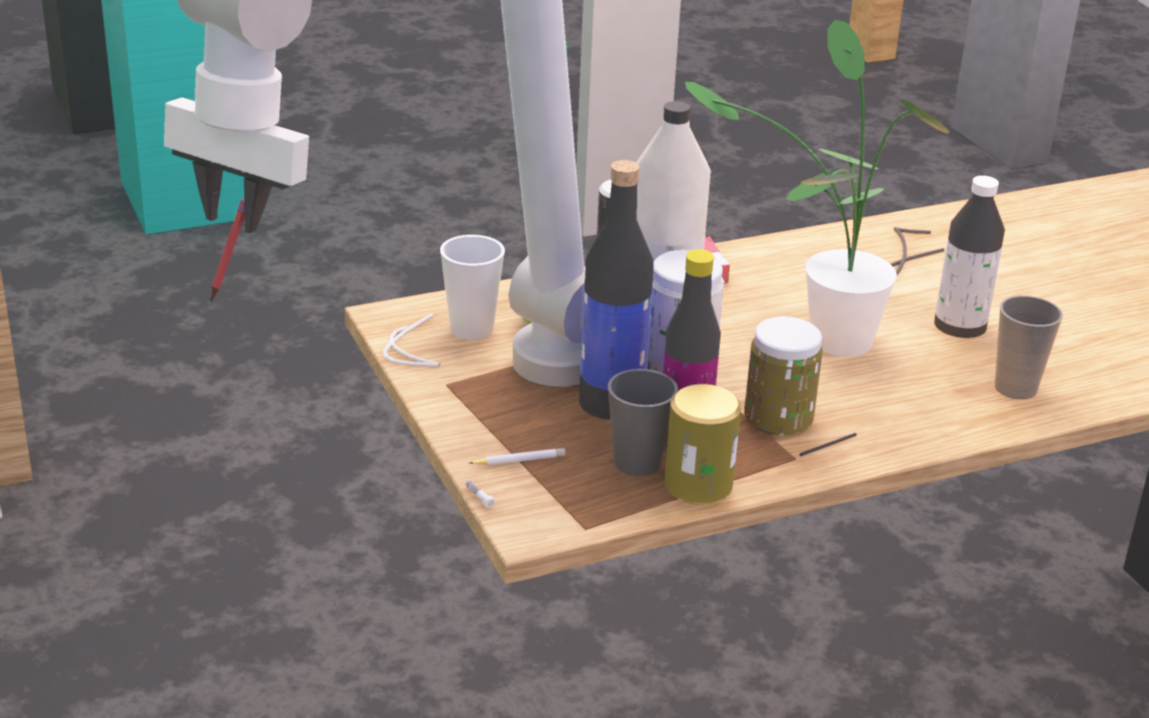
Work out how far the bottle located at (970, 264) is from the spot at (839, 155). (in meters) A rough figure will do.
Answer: roughly 0.2 m
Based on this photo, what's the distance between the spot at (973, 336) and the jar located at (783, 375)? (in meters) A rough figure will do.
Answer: roughly 0.4 m
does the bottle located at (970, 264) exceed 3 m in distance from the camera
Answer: no
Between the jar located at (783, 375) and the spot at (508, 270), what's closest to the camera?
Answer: the jar located at (783, 375)
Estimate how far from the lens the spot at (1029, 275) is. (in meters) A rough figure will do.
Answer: roughly 2.3 m
